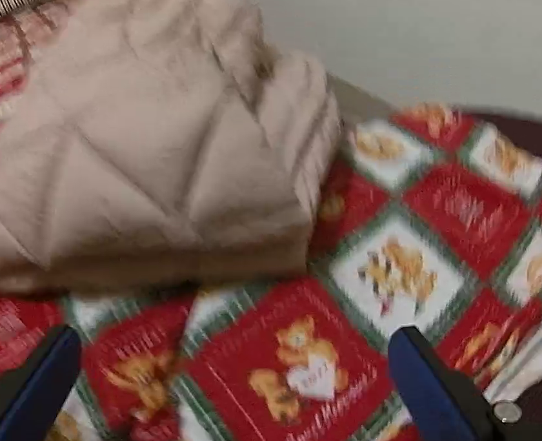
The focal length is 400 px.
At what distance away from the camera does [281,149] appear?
221mm

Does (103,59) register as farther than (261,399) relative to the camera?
Yes

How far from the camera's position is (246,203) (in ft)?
0.590

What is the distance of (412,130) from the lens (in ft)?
1.063

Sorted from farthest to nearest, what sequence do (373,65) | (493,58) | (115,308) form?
(373,65), (493,58), (115,308)

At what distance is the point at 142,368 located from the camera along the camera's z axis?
0.200 meters

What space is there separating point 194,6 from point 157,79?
10.9 cm

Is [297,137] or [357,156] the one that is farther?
[357,156]

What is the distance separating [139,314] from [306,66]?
22.4 cm

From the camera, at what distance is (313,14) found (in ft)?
4.452

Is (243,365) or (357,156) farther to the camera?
(357,156)

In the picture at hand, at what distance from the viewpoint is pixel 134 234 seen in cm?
18.3

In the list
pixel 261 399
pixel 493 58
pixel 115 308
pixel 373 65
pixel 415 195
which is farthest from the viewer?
pixel 373 65

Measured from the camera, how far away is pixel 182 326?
21.1 centimetres

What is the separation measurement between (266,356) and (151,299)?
3.10 inches

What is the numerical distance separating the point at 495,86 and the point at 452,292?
93.9 centimetres

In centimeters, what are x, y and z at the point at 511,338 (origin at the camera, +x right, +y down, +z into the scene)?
(12.9, 6.2, 17.4)

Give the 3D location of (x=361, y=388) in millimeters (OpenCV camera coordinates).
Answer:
(46, 81, 176)

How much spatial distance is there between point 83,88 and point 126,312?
140mm

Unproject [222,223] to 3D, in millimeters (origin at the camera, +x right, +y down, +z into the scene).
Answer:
(-23, 2, 183)

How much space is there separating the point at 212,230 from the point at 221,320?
5.4 centimetres

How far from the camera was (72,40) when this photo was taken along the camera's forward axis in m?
0.274

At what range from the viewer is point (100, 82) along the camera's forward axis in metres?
0.212
